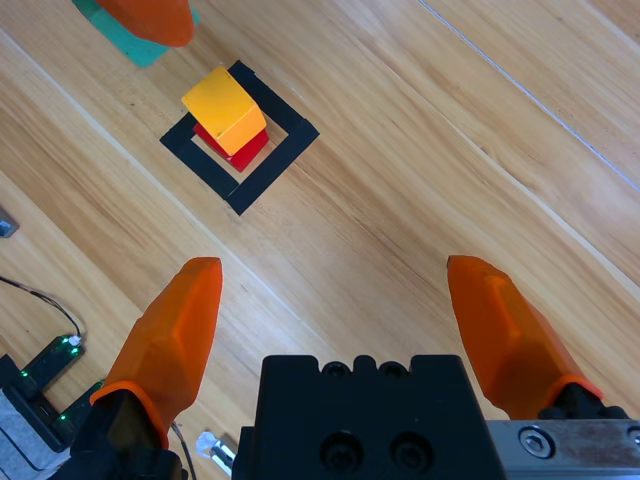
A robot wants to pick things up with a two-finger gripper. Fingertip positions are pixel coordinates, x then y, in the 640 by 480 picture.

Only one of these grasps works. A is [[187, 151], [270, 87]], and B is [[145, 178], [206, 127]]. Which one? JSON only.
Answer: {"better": "A", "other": "finger_hits_object"}

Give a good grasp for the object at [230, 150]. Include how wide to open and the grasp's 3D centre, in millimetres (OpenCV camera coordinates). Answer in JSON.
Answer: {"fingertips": [[198, 145], [258, 93]], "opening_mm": 61, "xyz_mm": [-70, -99, 299]}

